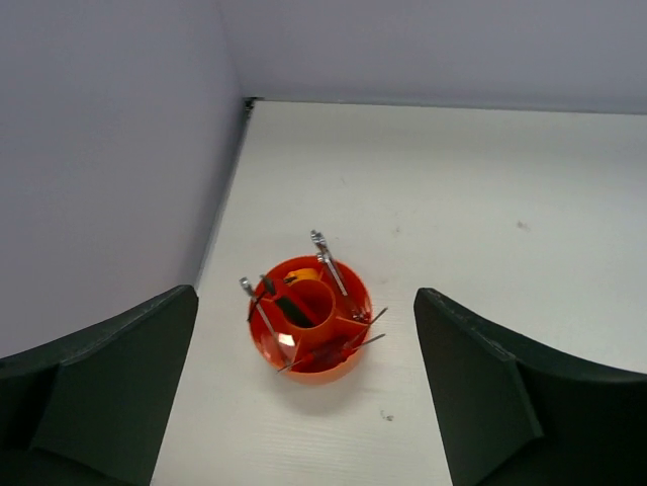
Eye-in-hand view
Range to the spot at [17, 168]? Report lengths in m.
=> 0.322
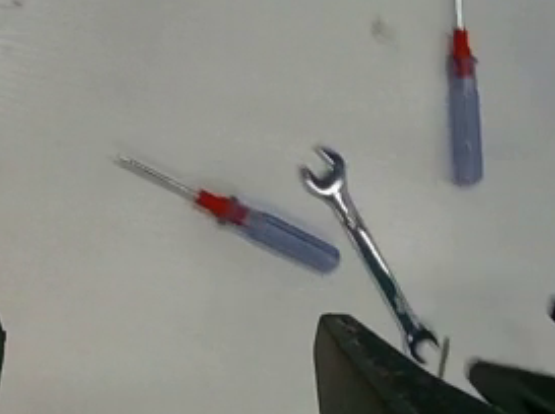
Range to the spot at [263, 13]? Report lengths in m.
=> 0.407
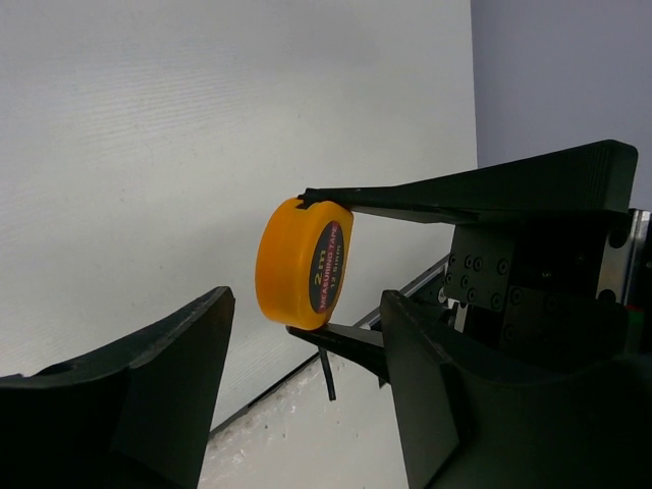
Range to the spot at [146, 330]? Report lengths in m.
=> 0.100
